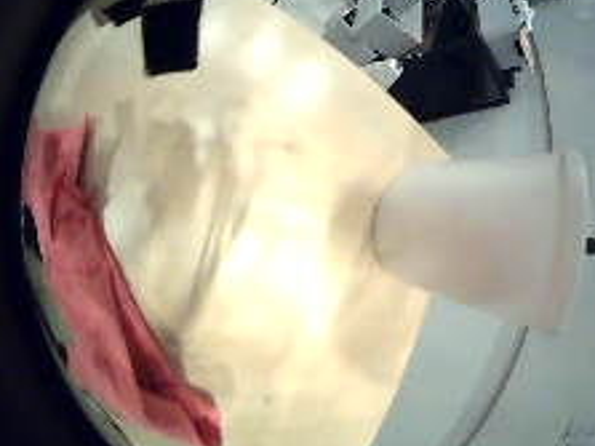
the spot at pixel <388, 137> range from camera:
22.4 cm.
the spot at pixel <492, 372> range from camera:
36.9 cm.
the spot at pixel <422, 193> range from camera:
16.5 cm.
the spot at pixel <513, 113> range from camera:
44.3 cm.
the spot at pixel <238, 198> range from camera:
18.3 cm.
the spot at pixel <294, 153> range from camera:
19.2 cm.
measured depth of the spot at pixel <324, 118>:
19.6 cm.
